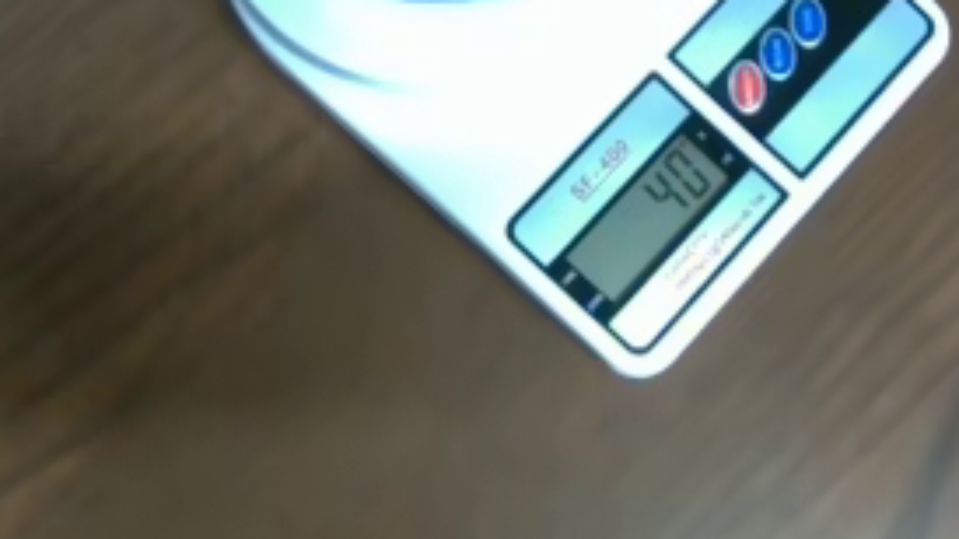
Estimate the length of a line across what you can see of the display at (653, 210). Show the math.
Actual size ≈ 5.2 cm
Edge pixels: (588, 280), (706, 156)
Apparent size = √((706 - 588)² + (280 - 156)²) = 171 px
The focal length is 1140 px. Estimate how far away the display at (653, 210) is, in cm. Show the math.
Distance = focal length × actual size / apparent size = 1140 × 5.2 / 171 = 34.7 cm
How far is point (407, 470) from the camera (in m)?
0.340
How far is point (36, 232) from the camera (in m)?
0.355
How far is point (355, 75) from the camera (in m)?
0.332
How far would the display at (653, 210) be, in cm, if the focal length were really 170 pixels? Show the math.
Distance = focal length × actual size / apparent size = 170 × 5.2 / 171 = 5.2 cm
